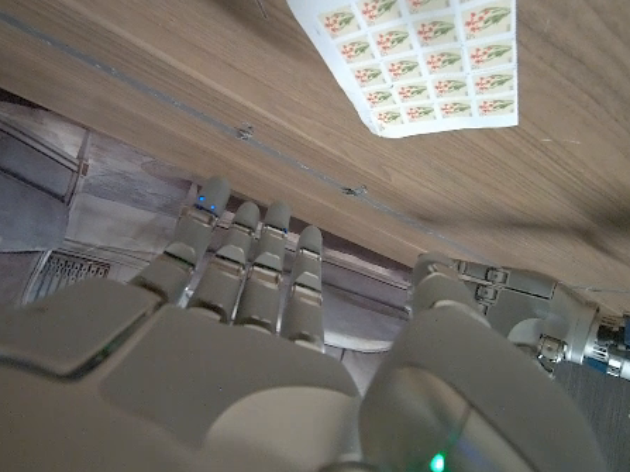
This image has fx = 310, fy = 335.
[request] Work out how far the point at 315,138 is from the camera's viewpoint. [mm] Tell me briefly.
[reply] 339 millimeters from the camera.
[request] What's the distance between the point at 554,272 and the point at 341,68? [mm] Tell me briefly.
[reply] Straight line: 521 millimeters.
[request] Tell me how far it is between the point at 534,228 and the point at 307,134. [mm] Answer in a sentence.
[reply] I'd say 293 millimeters.
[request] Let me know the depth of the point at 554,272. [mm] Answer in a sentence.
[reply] I'd estimate 545 millimeters.
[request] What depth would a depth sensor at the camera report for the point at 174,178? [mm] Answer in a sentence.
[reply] I'd say 609 millimeters.
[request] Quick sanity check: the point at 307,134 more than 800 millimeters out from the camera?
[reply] nope
